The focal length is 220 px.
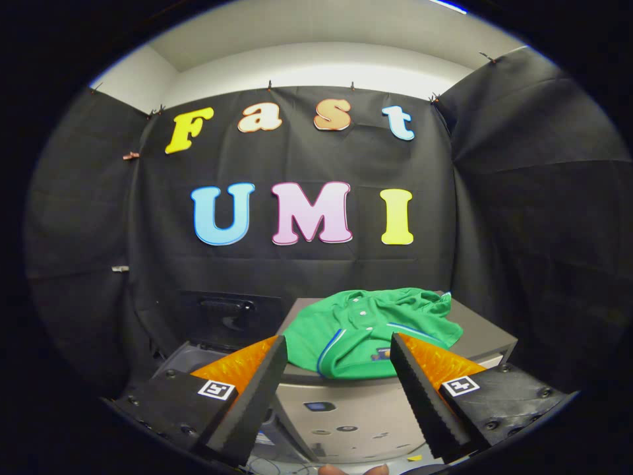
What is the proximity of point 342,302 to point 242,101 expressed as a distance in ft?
4.087

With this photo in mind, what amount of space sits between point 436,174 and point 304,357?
3.444 ft

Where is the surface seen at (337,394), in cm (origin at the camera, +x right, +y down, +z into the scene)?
(2.0, 22.4, 20.0)

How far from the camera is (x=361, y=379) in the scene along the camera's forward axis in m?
0.191

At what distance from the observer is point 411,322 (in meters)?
0.262

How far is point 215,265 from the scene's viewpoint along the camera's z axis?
90.2 cm

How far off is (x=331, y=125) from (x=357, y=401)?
115.9 centimetres

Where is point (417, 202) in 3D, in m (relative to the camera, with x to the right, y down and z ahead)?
(0.472, -0.197, 0.928)

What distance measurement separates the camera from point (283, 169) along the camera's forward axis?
933mm

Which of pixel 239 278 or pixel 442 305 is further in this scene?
pixel 239 278

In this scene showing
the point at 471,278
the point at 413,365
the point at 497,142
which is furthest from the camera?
the point at 471,278

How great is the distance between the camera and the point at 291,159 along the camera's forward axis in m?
0.933

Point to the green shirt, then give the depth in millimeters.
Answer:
(367, 330), 260 millimeters

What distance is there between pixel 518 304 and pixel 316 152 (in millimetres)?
1142

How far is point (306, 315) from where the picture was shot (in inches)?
13.89

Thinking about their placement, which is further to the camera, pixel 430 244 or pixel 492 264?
pixel 430 244

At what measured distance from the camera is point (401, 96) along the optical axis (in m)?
0.944

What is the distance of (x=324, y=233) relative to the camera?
935 mm
